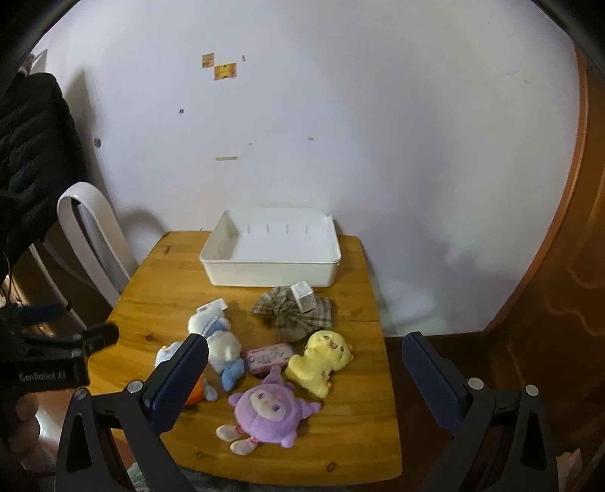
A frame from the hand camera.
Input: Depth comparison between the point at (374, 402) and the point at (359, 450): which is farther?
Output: the point at (374, 402)
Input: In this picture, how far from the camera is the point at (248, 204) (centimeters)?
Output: 71.3 cm
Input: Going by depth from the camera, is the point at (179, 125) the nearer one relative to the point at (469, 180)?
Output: yes
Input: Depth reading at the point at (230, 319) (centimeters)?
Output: 46.5 cm
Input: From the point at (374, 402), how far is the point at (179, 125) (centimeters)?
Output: 84.5 cm
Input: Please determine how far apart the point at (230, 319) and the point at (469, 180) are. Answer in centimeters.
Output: 85.3 cm
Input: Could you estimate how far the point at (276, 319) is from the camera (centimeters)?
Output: 46.3 cm
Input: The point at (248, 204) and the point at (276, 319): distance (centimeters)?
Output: 41.2 cm
